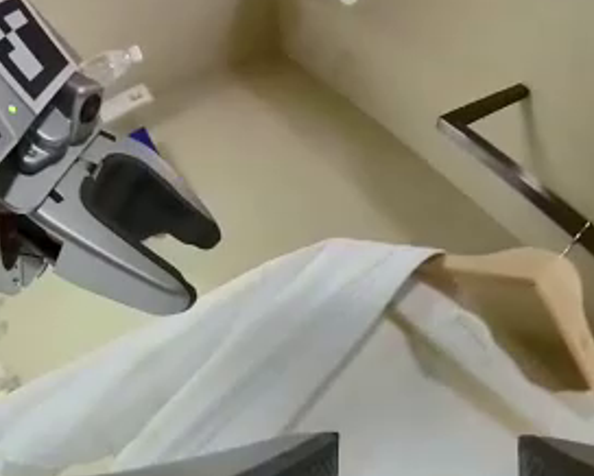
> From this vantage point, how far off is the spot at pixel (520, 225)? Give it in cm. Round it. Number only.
54
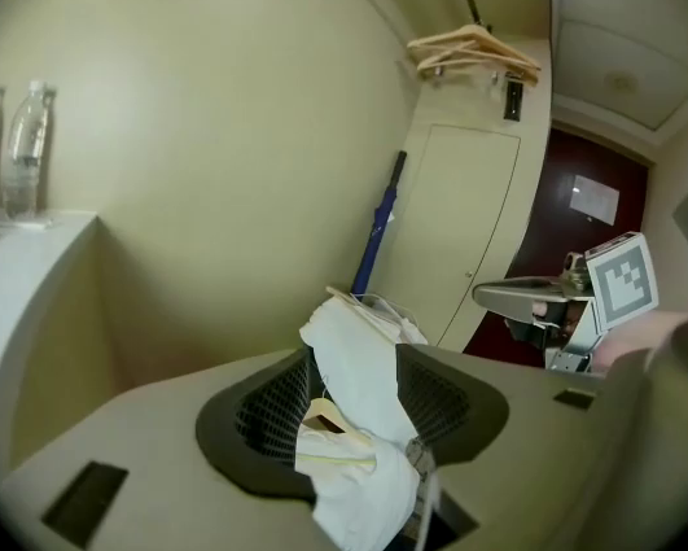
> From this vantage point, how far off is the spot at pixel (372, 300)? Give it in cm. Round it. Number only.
89
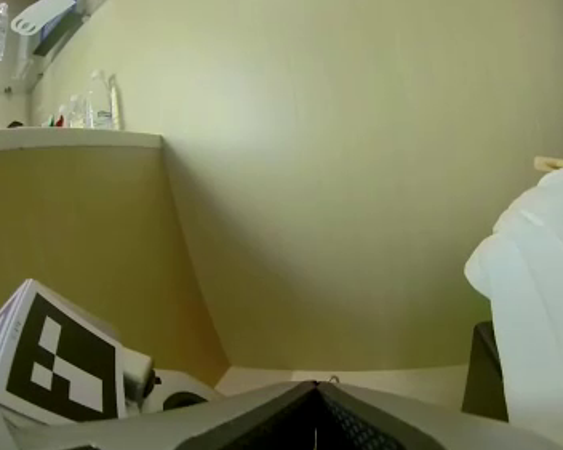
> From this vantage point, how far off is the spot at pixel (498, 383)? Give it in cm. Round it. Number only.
14
